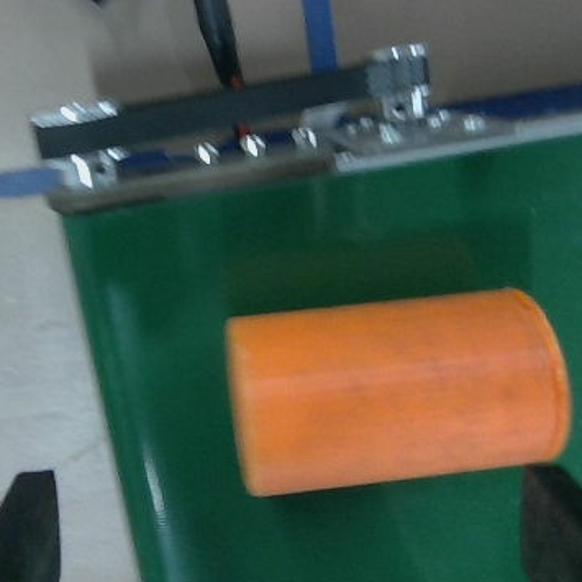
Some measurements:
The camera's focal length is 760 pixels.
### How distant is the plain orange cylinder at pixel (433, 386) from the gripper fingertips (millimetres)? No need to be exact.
about 58 mm

